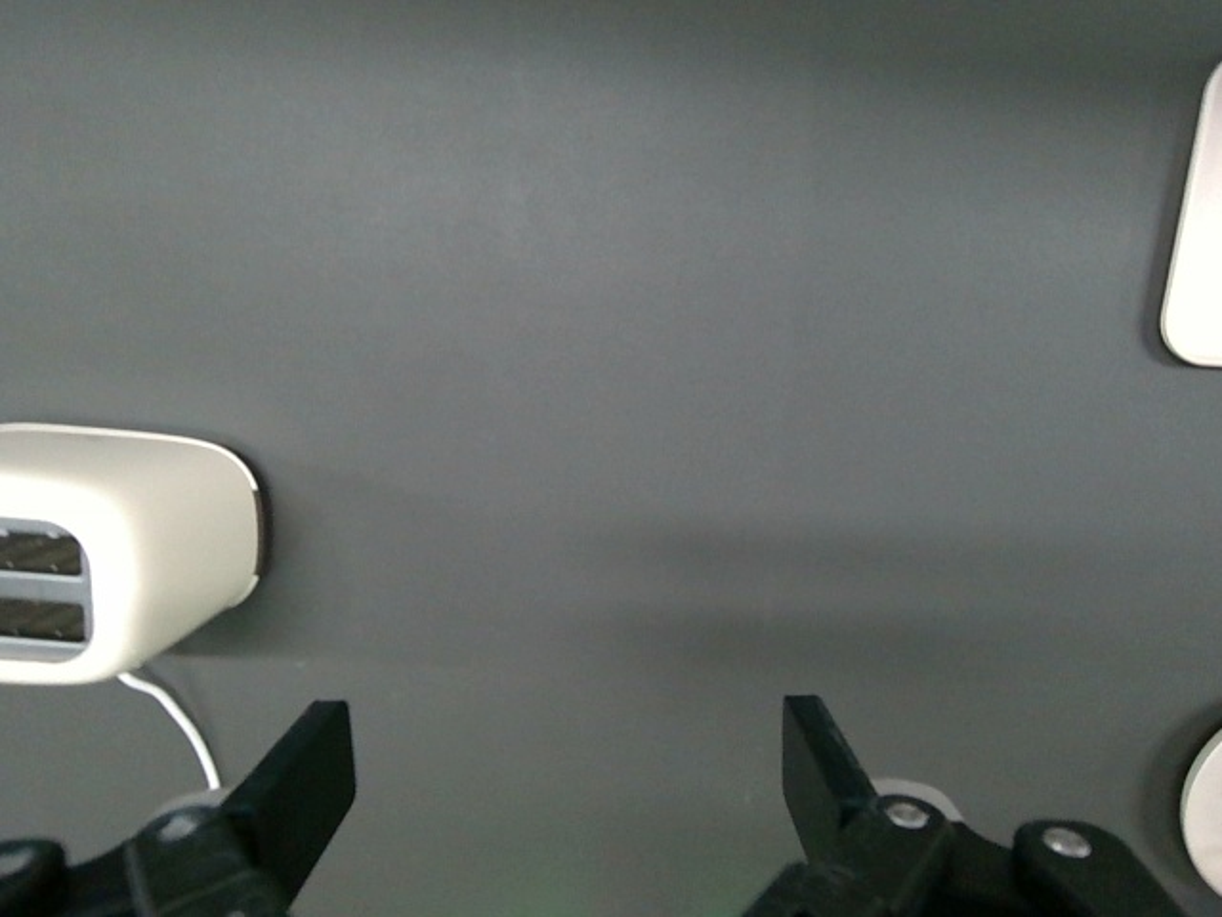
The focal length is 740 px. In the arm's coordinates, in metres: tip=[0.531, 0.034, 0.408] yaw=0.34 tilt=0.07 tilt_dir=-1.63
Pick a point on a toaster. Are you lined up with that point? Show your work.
Toaster: at (115, 554)
Where the gripper would land: (618, 465)
Gap right in the image ≈ -0.292 m
Gap up in the image ≈ -0.023 m
Image right, in the arm's axes = (cos(yaw), sin(yaw)) = (cos(0.34), sin(0.34)) = (0.943, 0.333)
Image up, in the arm's axes = (-sin(yaw), cos(yaw)) = (-0.333, 0.943)
Move = gap right * image right + gap up * image up = -0.292 * (0.943, 0.333) + (-0.023) * (-0.333, 0.943) = (-0.268, -0.119) m
Goal = tip + move = (0.531, 0.034) + (-0.268, -0.119) = (0.263, -0.085) m
Length of the move = sqrt((-0.268)^2 + (-0.119)^2) = 0.293 m
Lined up (within 0.02 m)? 0.293 >= 0.02, so no
